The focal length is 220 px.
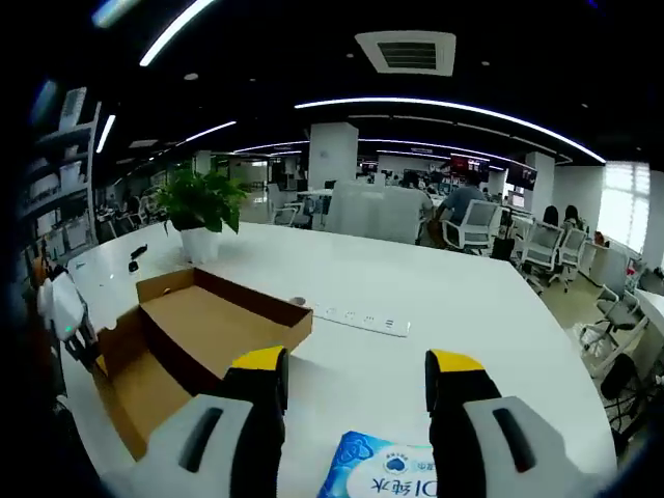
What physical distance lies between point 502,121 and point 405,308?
15.872ft

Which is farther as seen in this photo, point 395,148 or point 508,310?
point 395,148

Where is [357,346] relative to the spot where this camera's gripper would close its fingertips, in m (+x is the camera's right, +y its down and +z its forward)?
(0.006, 0.113, 0.243)

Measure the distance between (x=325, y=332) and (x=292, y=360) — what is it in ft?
0.311

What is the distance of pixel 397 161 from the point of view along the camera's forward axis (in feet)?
15.821

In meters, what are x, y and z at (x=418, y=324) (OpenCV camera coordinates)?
(0.152, 0.153, 0.434)

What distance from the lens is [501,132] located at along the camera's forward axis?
350.5cm

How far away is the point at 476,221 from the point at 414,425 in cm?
240.1

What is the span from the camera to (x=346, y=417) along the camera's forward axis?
0.231 m

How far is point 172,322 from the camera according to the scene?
0.249m

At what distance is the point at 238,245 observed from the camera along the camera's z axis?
0.840 m

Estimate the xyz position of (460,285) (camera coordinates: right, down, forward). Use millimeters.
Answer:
(342, 101, 600)

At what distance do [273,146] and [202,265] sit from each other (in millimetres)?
5367

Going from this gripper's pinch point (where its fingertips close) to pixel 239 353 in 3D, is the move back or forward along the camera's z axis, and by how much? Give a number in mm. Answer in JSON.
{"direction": "forward", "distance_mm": 103}

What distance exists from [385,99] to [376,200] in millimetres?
3058

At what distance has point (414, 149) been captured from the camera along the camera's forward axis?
467.5cm

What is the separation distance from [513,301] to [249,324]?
2.215 ft

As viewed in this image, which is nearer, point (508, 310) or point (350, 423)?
point (350, 423)

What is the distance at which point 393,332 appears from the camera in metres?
0.408

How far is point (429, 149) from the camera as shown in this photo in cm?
460.7

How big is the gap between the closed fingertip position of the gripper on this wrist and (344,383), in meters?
0.217

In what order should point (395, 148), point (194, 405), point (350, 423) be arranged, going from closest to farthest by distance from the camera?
point (194, 405) → point (350, 423) → point (395, 148)

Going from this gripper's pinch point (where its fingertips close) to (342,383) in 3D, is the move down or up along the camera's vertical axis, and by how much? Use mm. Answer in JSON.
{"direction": "down", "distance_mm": 143}

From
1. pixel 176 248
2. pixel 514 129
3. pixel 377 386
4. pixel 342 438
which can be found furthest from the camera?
pixel 514 129

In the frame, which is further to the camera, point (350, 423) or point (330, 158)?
point (330, 158)

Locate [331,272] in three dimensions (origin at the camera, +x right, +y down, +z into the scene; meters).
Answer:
(-0.049, 0.059, 0.655)

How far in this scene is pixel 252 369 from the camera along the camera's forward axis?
0.079 metres
